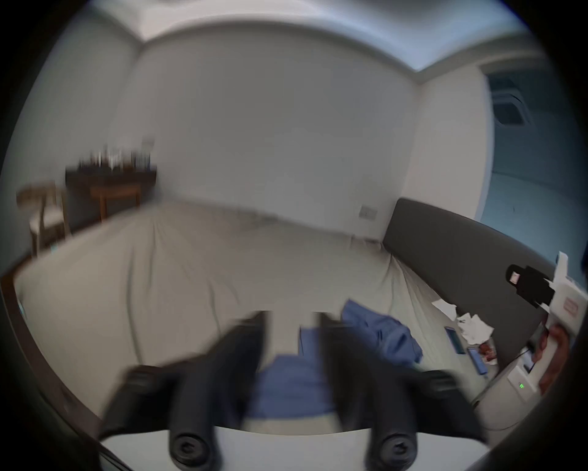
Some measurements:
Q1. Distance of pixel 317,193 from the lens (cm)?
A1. 141.2 cm

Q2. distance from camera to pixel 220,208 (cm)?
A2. 138.7 cm

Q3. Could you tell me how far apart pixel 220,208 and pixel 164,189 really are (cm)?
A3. 61.8 cm

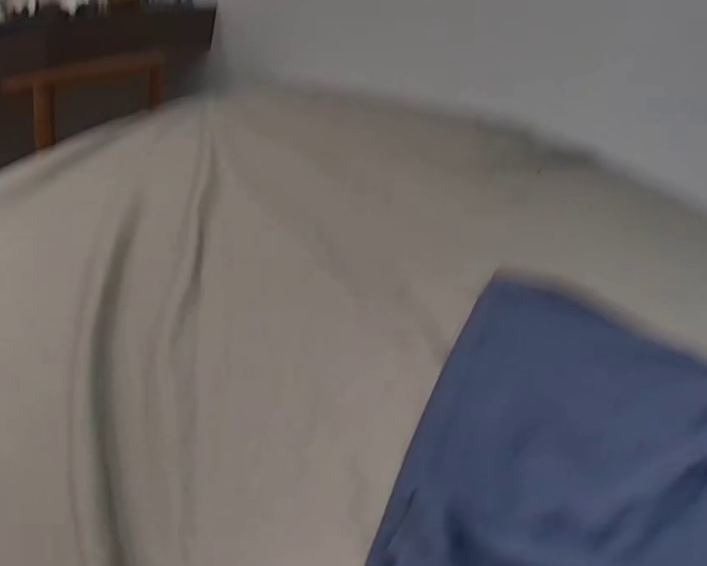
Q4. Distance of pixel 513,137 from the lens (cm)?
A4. 112.1 cm

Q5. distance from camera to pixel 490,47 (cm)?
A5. 116.1 cm

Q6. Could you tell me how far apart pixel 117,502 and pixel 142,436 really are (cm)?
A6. 4.2 cm

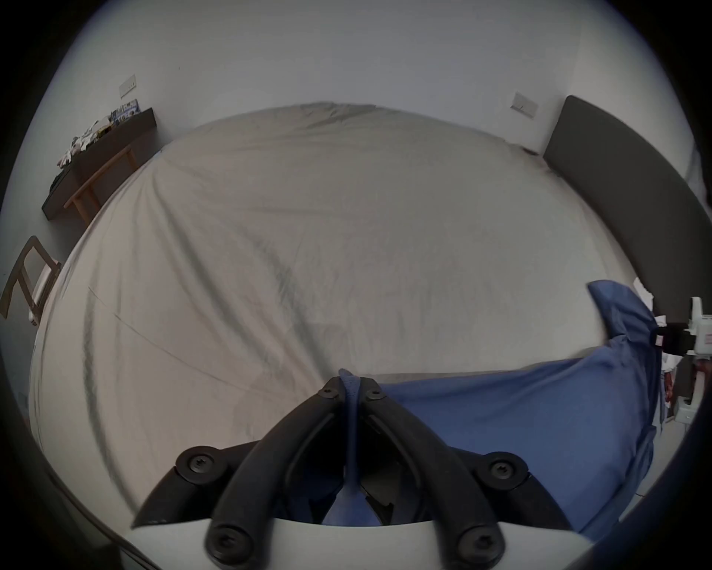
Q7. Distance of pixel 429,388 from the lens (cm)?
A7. 14.2 cm

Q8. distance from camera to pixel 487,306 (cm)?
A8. 18.8 cm

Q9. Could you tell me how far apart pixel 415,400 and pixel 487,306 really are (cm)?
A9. 12.1 cm

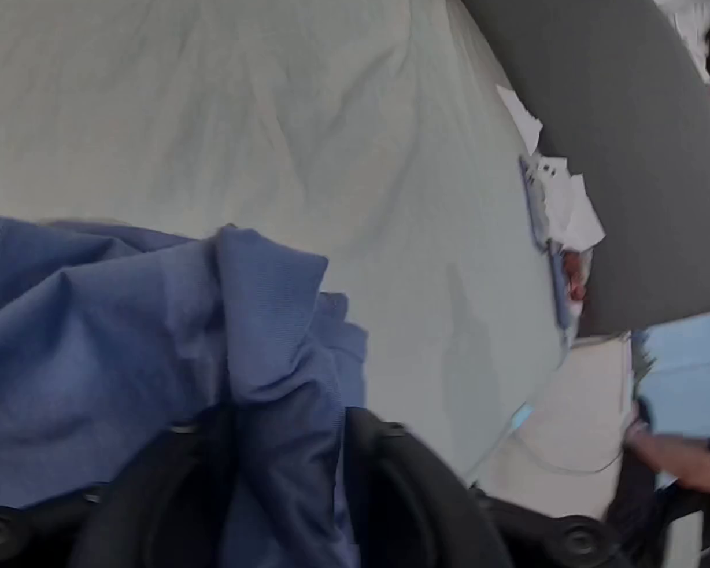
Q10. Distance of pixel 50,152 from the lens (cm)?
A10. 8.9 cm

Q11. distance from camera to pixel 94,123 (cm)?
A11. 10.4 cm

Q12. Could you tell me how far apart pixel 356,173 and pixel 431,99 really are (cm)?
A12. 19.4 cm

